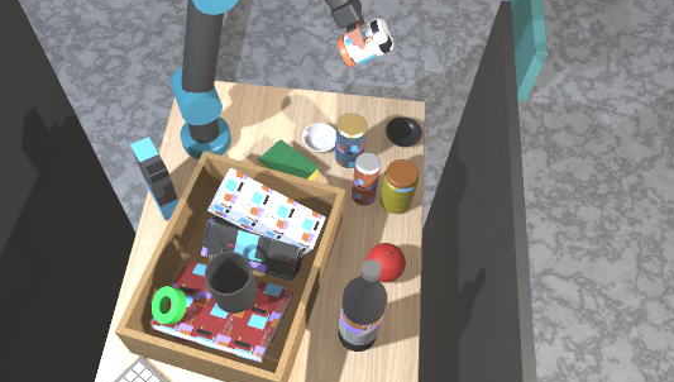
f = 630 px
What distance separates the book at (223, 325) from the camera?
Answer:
113 cm
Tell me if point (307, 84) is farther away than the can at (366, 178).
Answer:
yes
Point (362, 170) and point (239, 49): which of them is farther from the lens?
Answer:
point (239, 49)
